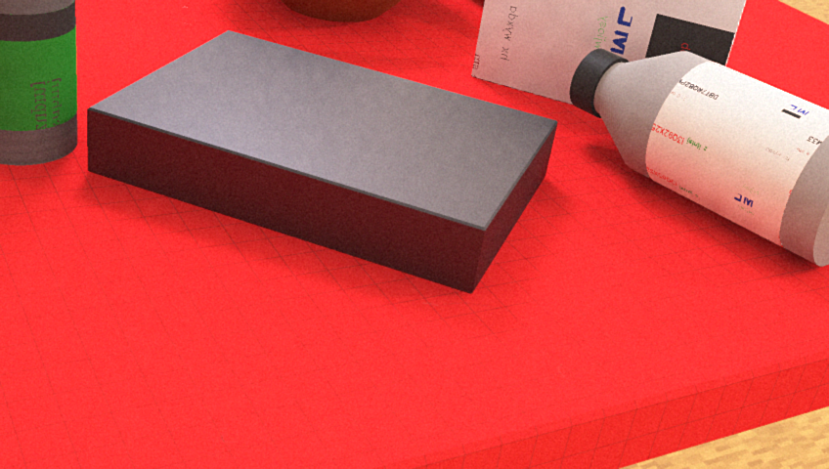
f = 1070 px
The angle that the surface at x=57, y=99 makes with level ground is 90°.
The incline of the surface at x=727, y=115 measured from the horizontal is 46°.
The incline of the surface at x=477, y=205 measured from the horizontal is 0°.
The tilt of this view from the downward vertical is 60°.
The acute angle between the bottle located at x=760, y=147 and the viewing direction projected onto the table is 48°.
